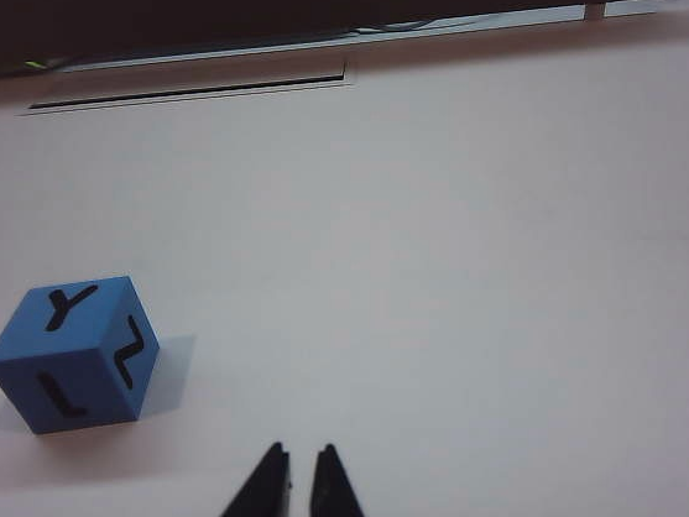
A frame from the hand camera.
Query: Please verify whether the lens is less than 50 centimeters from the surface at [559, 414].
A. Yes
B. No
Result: A
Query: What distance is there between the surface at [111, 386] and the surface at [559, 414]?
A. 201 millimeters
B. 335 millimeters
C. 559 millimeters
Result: A
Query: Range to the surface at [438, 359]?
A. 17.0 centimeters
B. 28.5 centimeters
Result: B
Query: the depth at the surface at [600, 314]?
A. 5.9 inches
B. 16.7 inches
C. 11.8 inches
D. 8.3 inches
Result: C
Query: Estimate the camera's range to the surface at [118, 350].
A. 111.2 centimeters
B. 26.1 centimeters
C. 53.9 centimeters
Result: B
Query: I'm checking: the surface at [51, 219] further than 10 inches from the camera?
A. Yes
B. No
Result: A
